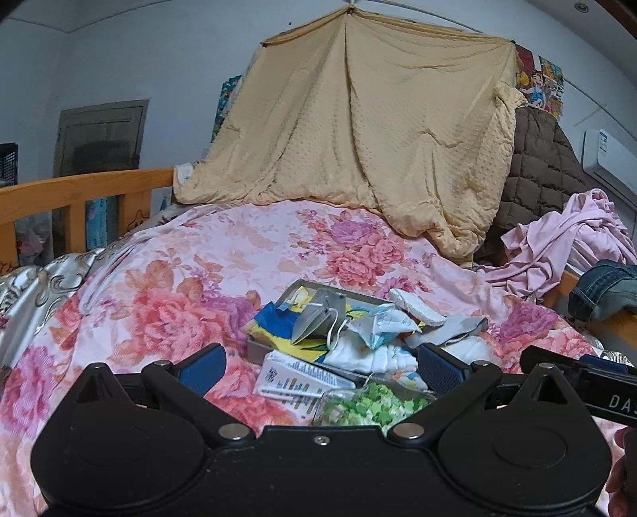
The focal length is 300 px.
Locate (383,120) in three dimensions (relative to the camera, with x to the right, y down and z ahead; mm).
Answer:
(243, -615, 1058)

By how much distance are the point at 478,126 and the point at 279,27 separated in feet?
3.551

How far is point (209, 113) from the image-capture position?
127.6 centimetres

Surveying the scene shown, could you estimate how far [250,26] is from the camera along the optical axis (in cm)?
110.9

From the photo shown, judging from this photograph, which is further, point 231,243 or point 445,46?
point 445,46

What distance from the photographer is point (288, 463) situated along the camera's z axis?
4.9 cm

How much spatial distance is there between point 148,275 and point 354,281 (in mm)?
458

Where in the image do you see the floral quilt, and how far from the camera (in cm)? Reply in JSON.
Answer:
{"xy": [191, 278], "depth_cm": 44.8}

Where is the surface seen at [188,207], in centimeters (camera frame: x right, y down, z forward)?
(-38.7, -19.4, 79.1)

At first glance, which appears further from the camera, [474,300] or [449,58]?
[449,58]

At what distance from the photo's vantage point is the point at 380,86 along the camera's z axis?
3.494 ft

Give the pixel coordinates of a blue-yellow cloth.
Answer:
[275, 324]

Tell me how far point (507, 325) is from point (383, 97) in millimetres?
1007

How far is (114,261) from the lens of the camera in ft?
1.261

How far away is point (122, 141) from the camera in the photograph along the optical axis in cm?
132.9

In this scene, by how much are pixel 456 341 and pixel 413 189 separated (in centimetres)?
72.9

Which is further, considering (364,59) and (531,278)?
(364,59)

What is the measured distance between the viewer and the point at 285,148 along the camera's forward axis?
0.996 metres

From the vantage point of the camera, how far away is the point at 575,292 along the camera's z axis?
0.438m
